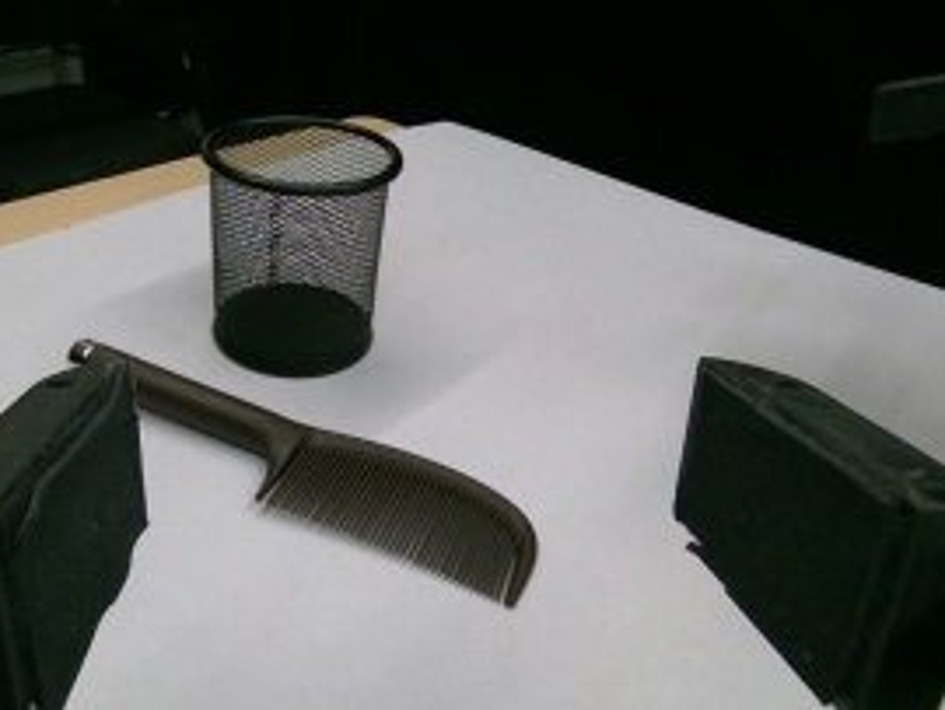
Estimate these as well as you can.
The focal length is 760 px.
[request] Planning a pinch grasp: is the cup narrower than the 12 cm finger gap?
[reply] Yes
[request] How far off is the long handle from whoever took this picture?
[reply] Approx. 32.6 cm
[request] The cup — depth?
[reply] Approx. 34.2 cm
[request] What distance separates the comb from the camera?
[reply] Approx. 30.4 cm
[request] Can you estimate how long the cup is?
[reply] Approx. 12.8 cm
[request] Length of the straight line joining the comb @ column 351, row 484 and the cup @ column 288, row 285?
[reply] Approx. 9.8 cm
